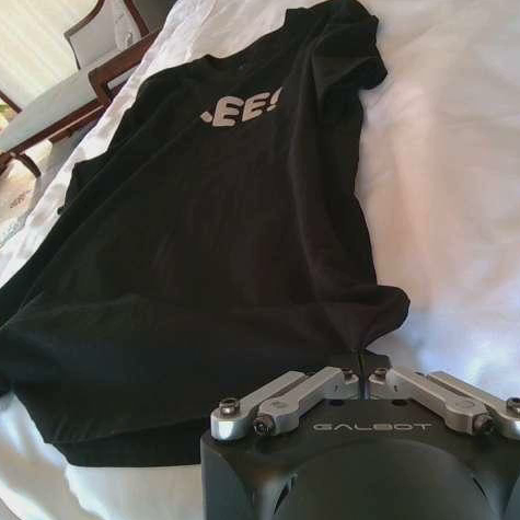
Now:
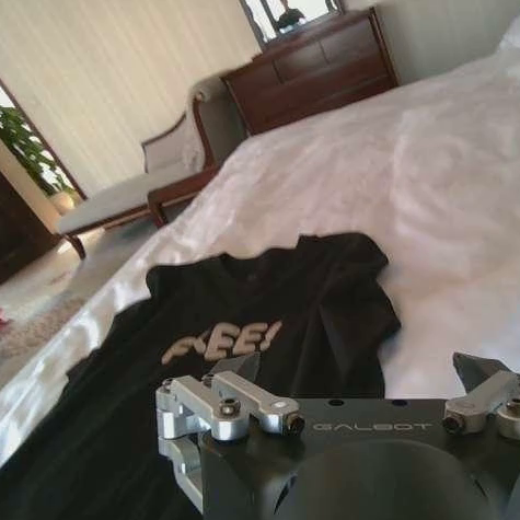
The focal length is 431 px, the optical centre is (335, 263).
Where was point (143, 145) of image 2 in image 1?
[67, 35]
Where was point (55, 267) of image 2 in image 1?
[11, 190]
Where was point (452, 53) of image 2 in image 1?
out of view
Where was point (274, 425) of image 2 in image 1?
moved
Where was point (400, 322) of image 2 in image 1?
[391, 61]
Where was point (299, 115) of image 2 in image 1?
out of view
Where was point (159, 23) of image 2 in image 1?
out of view
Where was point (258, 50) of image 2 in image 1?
out of view
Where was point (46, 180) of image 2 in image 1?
out of view
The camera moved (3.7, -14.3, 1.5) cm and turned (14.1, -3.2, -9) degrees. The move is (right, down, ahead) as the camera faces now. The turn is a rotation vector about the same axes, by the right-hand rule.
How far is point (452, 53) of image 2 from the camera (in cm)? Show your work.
In image 1: out of view, so can't triangulate
Depth ≈ 316.0 cm
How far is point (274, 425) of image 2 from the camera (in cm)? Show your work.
In image 1: it moved, so can't triangulate
Depth ≈ 12.1 cm
